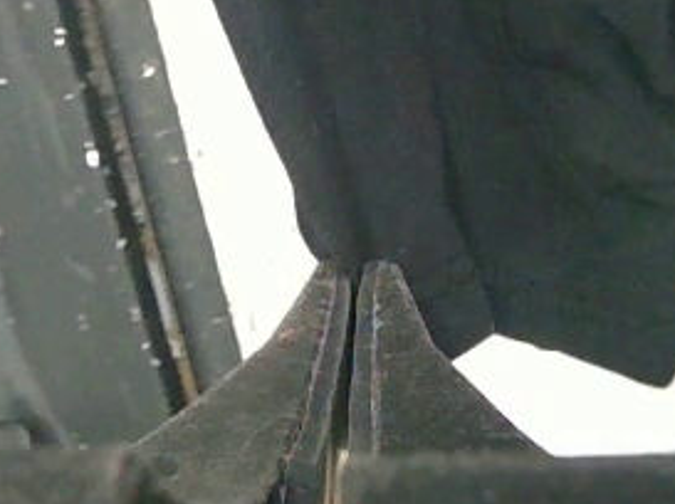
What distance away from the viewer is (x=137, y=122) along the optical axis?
0.934 ft

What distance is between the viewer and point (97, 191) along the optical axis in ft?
0.953

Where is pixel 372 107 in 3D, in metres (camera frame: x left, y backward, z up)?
(-0.009, -0.245, 0.037)

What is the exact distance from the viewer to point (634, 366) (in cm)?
24.7

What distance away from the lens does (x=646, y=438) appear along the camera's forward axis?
0.831 ft

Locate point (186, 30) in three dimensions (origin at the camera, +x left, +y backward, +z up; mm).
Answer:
(41, -267, 61)

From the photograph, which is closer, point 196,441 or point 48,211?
point 196,441

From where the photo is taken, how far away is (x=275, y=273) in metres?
0.276

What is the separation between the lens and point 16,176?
0.298 metres

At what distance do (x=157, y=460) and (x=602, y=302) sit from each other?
0.188m

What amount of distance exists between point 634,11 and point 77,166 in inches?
6.48

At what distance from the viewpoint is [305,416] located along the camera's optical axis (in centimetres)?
9.0

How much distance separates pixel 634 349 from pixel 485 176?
5.8 centimetres

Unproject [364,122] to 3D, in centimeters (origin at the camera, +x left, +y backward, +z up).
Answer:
(-0.7, -24.6, 3.3)

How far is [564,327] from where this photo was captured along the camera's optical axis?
0.252 m

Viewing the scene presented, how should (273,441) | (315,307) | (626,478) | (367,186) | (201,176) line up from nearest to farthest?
(626,478)
(273,441)
(315,307)
(367,186)
(201,176)

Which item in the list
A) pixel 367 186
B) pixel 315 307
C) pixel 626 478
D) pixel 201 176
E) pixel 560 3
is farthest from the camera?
pixel 201 176

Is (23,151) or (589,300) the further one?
(23,151)

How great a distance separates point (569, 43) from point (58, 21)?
147mm

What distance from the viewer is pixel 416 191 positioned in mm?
252

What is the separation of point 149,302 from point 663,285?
149mm

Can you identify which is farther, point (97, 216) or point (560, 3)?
point (97, 216)

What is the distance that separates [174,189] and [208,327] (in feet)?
0.137
